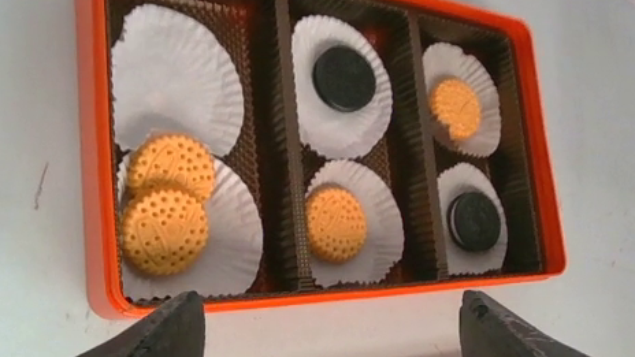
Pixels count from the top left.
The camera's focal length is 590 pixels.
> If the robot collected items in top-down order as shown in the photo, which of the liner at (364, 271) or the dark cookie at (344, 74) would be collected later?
the liner
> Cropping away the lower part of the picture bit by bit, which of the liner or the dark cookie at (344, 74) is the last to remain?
the dark cookie
